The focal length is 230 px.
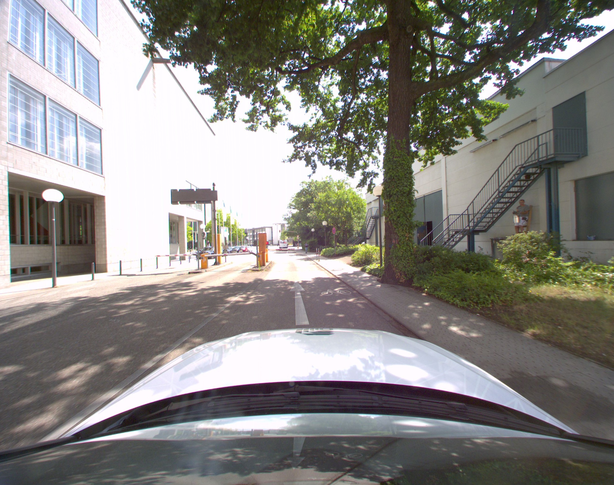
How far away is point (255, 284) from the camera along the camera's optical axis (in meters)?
8.38

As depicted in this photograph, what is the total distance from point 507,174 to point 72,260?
2575 cm

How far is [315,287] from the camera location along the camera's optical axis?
771cm

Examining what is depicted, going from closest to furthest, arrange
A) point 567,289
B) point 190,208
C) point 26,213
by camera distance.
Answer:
point 567,289
point 26,213
point 190,208

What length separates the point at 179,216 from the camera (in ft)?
82.4

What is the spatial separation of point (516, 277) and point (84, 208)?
28335 millimetres

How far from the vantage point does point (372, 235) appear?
29.7m

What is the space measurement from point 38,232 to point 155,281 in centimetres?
1028

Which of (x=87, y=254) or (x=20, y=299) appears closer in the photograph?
(x=20, y=299)

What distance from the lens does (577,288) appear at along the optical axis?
5.22 m

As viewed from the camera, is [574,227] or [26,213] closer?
[574,227]

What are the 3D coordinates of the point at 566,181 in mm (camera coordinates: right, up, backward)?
(9810, 2269, -8848)

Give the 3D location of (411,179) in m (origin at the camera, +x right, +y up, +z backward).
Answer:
(3.23, 1.94, -7.37)

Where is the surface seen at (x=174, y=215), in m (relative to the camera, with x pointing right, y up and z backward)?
(-14.45, 2.71, -24.23)

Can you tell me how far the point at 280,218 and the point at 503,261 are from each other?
54929mm

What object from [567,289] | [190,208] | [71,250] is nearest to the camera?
[567,289]

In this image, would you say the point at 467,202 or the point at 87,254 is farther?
the point at 87,254

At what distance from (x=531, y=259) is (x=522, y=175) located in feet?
16.1

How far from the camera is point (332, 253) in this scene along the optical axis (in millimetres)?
21853

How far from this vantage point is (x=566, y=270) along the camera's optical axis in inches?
245

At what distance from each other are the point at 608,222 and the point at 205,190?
63.9 feet

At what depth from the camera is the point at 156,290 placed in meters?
7.53

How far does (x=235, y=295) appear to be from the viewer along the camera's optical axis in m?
6.59
